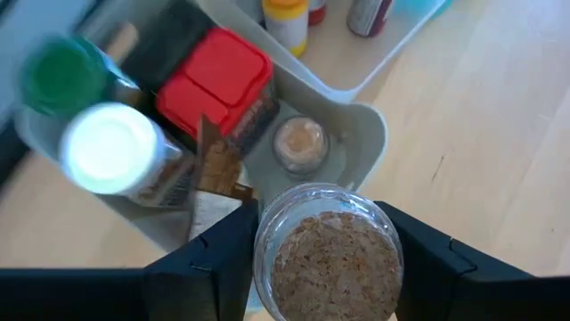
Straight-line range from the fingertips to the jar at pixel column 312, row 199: 0.035 meters.
